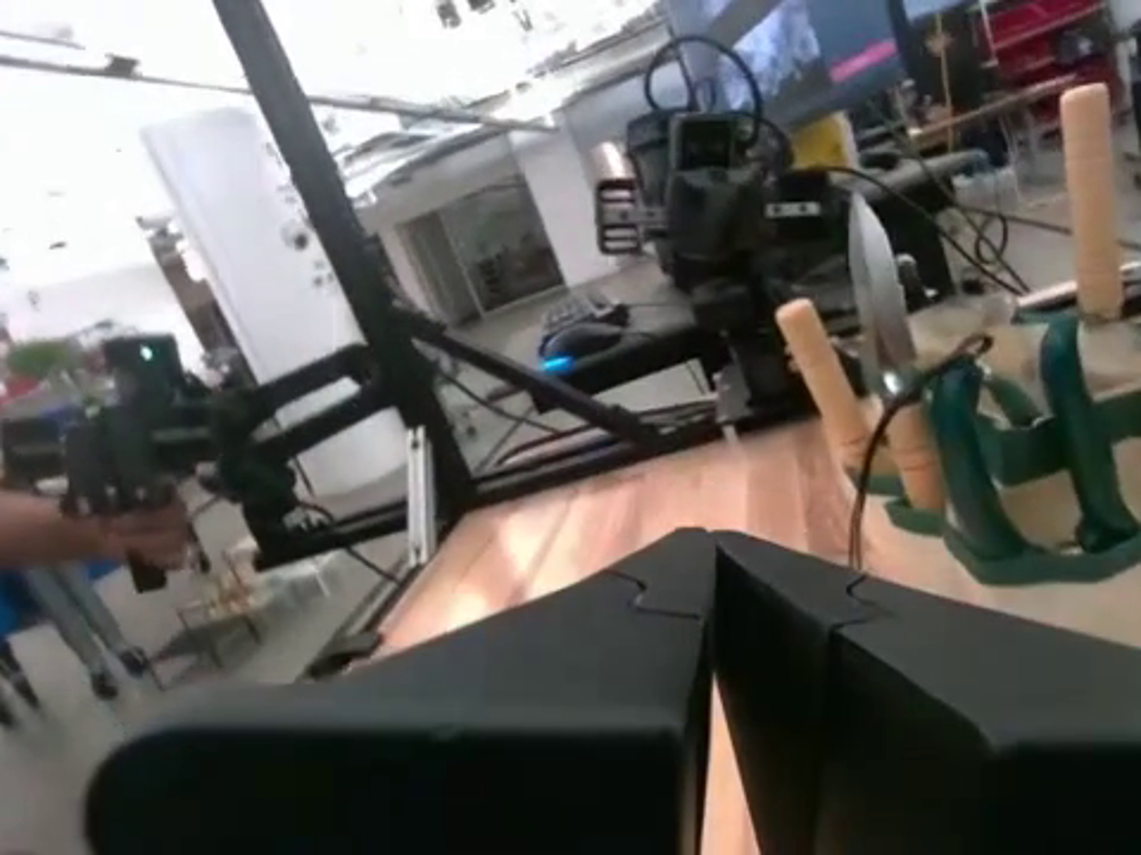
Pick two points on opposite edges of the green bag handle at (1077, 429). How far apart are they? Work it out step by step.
Real span ≈ 7.4 cm
Edges: (1048, 331), (1113, 545)
Span in the image = √((1113 - 1048)² + (545 - 331)²) = 224 px
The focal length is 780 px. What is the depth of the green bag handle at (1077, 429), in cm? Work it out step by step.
Distance = focal length × real span / span in the image = 780 × 7.4 / 224 = 25.8 cm
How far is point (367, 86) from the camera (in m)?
4.525
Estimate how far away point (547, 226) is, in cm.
485.3
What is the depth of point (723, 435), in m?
0.785
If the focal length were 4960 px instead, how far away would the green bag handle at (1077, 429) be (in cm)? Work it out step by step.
Distance = focal length × real span / span in the image = 4960 × 7.4 / 224 = 163.9 cm
